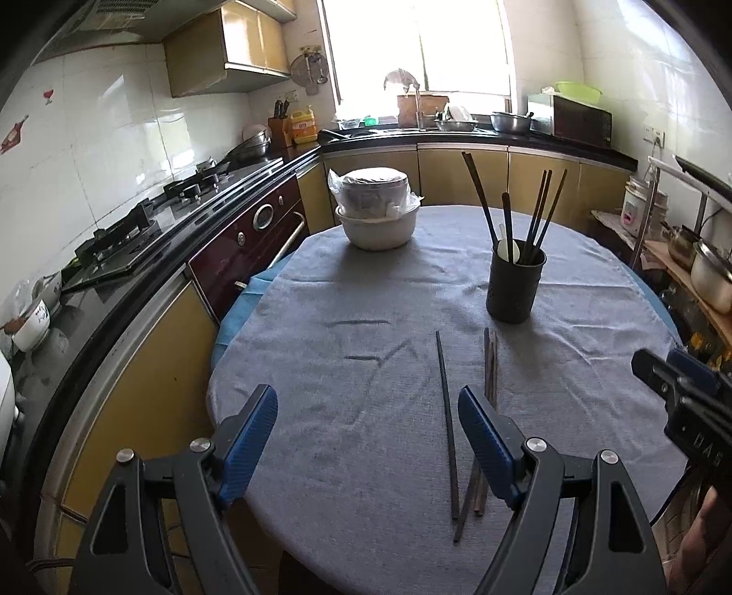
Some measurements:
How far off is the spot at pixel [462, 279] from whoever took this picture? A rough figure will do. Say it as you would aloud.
Four hundred seventy-one millimetres

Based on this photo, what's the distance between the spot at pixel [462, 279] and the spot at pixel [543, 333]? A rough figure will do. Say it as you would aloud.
One hundred seventy-four millimetres

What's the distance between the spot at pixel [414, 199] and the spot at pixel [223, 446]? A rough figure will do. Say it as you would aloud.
Five hundred eighty millimetres

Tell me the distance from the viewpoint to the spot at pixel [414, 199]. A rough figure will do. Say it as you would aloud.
Five hundred fifty-six millimetres

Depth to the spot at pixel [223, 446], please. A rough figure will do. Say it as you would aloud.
Seventy-four millimetres

